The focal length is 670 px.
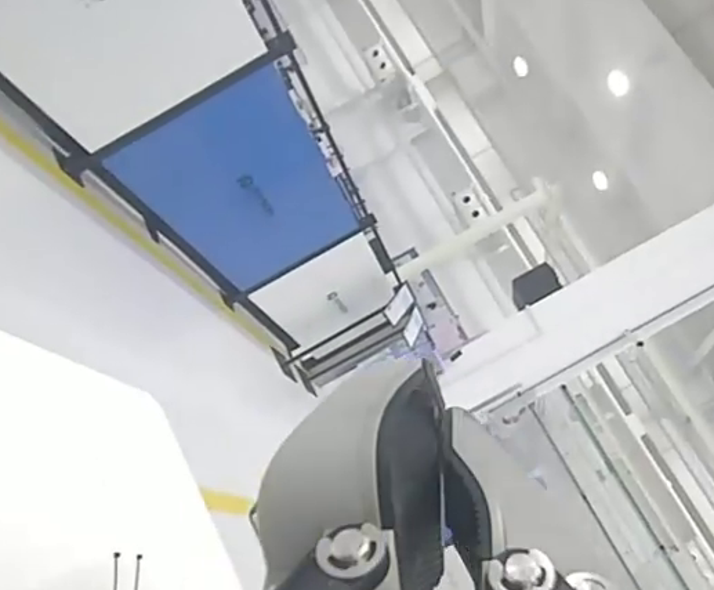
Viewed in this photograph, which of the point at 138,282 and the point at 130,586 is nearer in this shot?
the point at 130,586

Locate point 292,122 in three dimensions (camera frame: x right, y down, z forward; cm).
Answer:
(-25.9, -71.9, 292.3)

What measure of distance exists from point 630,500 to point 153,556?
16.868ft

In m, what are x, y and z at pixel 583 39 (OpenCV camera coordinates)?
(1.603, -1.748, 4.528)

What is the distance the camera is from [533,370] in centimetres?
358.7

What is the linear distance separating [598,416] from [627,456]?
431 millimetres

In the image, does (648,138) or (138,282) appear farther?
(648,138)

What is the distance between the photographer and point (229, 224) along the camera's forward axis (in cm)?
321.1

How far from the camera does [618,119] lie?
14.469 feet

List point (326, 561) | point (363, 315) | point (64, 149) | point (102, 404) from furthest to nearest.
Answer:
point (363, 315) > point (64, 149) > point (102, 404) > point (326, 561)

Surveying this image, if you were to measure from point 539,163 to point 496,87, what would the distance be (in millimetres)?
803

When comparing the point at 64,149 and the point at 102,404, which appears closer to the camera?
the point at 102,404

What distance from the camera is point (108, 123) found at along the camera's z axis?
8.747 ft

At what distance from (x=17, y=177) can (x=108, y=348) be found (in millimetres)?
641

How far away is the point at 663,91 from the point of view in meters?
3.993

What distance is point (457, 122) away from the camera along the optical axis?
5.653 meters

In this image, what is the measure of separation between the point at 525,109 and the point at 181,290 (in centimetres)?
367.3

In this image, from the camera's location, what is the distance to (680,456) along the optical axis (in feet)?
15.428

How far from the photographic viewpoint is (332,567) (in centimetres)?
8.3

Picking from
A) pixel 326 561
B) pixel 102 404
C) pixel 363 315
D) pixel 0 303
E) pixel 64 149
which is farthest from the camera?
pixel 363 315

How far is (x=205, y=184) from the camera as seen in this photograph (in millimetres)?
2998

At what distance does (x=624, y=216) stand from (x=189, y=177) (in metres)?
3.412

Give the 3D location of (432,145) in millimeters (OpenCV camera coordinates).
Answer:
(686, -1241, 5584)
